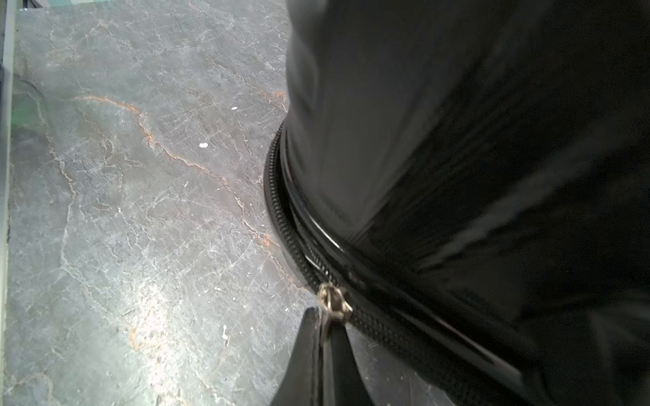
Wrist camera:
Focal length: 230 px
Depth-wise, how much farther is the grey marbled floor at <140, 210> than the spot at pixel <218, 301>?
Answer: 1.1 inches
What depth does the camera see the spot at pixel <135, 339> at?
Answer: 6.0 inches
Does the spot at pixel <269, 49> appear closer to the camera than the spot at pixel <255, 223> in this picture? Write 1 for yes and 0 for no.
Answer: 0
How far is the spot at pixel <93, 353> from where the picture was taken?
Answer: 5.8 inches
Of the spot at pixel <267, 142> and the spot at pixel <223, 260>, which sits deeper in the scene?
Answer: the spot at pixel <267, 142>
